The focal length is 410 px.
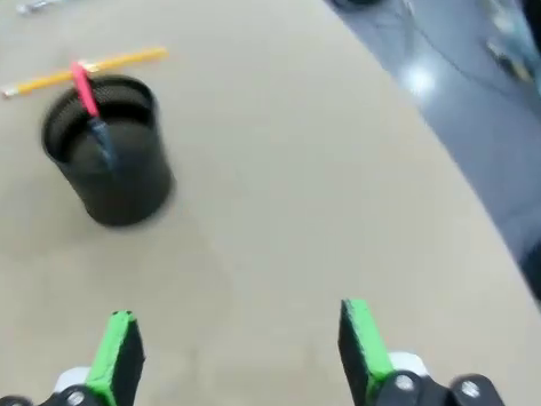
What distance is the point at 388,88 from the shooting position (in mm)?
424

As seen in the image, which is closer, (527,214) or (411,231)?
(411,231)

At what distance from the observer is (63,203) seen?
0.331 m

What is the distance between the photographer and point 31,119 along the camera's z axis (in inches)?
14.46

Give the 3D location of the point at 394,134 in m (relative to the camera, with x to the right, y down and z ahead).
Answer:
(0.123, -0.068, 0.396)

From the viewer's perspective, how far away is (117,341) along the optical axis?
114 millimetres

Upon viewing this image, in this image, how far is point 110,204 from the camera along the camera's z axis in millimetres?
288

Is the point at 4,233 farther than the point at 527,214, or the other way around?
the point at 527,214

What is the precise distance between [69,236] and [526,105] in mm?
2020

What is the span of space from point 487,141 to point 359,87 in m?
1.400

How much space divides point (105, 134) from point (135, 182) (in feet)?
0.134

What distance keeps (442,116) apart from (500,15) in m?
1.087

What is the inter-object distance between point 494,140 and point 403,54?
0.547 m

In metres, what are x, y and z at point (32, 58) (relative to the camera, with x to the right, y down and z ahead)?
(-0.273, -0.173, 0.407)

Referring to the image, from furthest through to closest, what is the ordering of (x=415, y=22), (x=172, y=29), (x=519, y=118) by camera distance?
(x=415, y=22) → (x=519, y=118) → (x=172, y=29)

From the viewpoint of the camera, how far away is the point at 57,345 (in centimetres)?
27.8

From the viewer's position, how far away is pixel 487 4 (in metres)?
2.048

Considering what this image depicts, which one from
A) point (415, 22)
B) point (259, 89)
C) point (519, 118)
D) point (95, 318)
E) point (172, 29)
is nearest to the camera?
point (95, 318)

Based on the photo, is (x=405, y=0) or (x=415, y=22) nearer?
(x=405, y=0)

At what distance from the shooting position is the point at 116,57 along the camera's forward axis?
41.2cm

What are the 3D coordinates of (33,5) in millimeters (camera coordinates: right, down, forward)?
(-306, -269, 442)

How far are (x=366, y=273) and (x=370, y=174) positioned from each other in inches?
3.72

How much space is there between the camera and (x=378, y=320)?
1.025 ft
